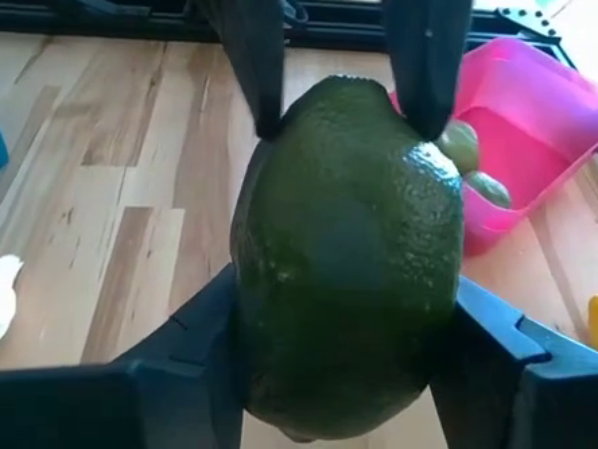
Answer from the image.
Would the right arm have the shorter reach to the bright pink plastic tray @ (544,116), if arms stood at the photo's left and right edges? Answer: yes
Pushed sideways the long way to the frame's border, which border does the bright pink plastic tray @ (544,116) hit, left or right? Answer: left
